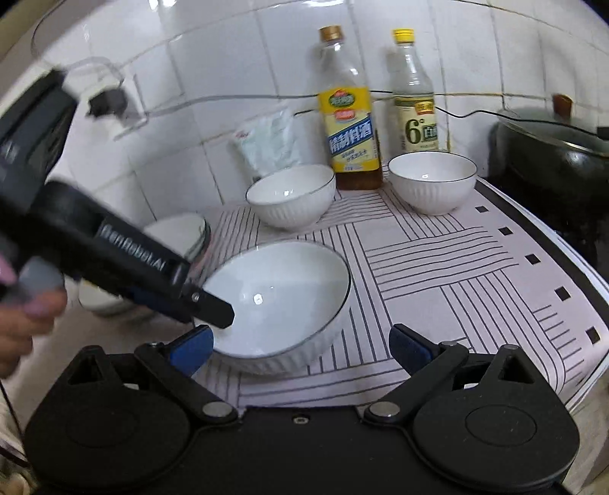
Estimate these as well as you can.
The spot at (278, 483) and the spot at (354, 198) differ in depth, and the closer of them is the spot at (278, 483).
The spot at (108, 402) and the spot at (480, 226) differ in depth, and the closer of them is the spot at (108, 402).
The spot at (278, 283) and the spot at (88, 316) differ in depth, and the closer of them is the spot at (278, 283).
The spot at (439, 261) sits 26.5cm from the camera.
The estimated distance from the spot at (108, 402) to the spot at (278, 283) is 20.2cm.
